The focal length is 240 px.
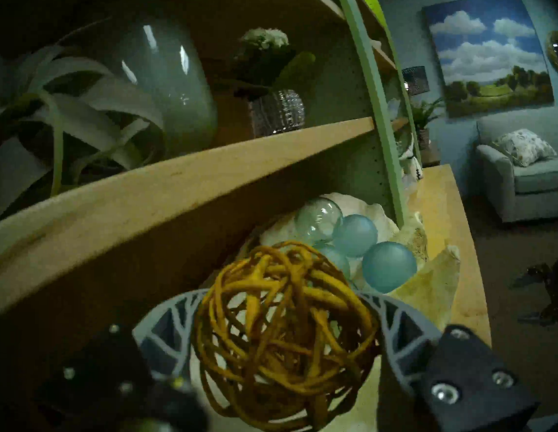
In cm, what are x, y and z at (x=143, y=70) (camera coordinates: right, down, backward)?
(-13.2, -14.3, -21.1)

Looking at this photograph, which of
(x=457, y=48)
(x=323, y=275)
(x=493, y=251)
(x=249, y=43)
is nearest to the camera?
(x=323, y=275)

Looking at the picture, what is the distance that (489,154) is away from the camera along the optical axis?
1.755 meters

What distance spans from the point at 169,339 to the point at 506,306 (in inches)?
66.30

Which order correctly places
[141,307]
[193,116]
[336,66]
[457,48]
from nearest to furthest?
[193,116] < [141,307] < [336,66] < [457,48]

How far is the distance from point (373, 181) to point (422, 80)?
2258 millimetres

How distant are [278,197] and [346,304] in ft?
1.835

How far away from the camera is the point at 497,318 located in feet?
3.332

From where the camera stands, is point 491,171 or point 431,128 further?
point 431,128

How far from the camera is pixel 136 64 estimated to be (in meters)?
0.206

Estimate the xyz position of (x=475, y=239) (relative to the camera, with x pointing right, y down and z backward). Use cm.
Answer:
(163.0, 18.2, -174.0)

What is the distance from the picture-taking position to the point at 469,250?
507 mm

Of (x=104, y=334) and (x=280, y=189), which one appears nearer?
(x=104, y=334)

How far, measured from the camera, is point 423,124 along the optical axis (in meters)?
2.009

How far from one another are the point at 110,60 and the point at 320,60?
52.8cm

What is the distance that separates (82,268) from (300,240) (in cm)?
37.4

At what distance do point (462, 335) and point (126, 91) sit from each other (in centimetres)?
22.5

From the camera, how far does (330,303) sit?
0.088 meters

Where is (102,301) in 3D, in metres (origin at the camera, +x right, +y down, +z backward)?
(-0.249, 0.119, -0.302)

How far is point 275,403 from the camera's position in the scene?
7.5 centimetres

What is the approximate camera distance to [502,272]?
50.85 inches

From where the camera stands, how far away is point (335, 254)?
427mm

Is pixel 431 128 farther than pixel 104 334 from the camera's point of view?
Yes
